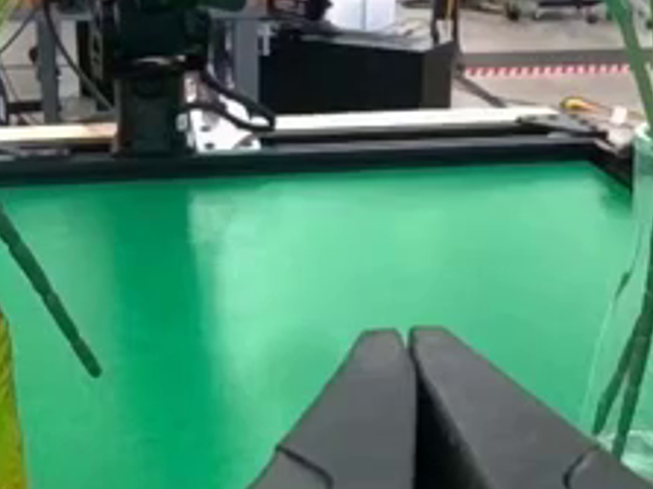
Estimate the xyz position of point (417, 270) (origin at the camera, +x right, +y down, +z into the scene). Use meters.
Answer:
(0.060, 0.017, 0.639)

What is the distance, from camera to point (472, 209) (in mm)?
746

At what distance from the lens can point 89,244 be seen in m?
0.673

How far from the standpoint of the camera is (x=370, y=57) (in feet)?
9.933

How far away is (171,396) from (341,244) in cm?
22.4

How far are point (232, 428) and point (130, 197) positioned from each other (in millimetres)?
346

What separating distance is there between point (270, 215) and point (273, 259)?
8.3cm

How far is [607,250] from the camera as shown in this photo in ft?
2.209

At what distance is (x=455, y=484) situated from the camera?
0.260 ft

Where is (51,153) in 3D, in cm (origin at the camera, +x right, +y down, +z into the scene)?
(-24.2, -8.0, 82.3)

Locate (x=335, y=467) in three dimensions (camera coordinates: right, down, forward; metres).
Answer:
(0.001, 0.017, 0.073)

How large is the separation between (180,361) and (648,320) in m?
0.254

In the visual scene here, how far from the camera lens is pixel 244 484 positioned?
424 millimetres

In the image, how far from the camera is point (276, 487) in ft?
0.227

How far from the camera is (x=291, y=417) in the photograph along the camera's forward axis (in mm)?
475

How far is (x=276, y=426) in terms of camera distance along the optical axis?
467mm

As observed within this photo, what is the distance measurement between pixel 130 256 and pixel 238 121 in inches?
8.97

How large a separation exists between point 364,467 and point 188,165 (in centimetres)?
75.2
